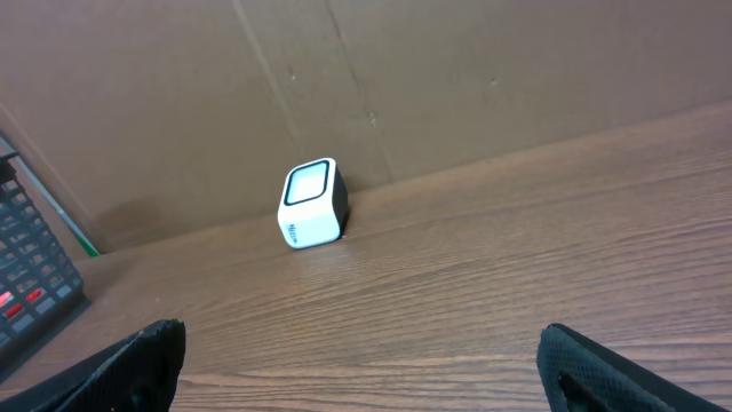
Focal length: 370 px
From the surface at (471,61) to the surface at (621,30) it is 19 centimeters.
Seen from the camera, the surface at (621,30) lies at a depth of 47 centimeters.
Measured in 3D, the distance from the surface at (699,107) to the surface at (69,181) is 118 centimeters.
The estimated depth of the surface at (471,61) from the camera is 53 centimeters.
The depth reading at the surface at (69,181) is 85 centimeters.
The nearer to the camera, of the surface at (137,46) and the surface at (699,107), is the surface at (699,107).
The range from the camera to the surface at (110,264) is 83 centimeters.
